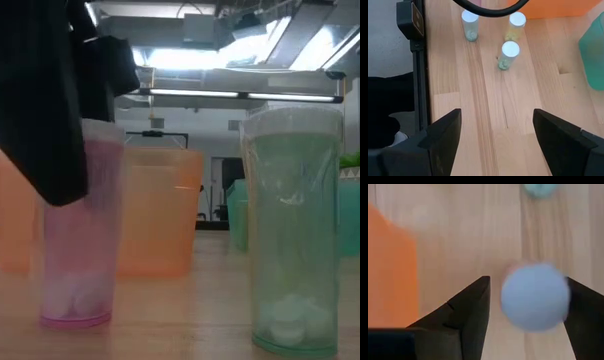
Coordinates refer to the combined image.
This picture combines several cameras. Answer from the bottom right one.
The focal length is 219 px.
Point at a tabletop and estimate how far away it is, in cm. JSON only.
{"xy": [476, 217], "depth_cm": 14.6}
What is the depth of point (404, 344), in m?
0.04
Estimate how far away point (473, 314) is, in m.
0.07
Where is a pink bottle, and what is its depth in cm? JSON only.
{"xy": [535, 297], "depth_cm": 8.7}
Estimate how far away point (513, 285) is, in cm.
8.8
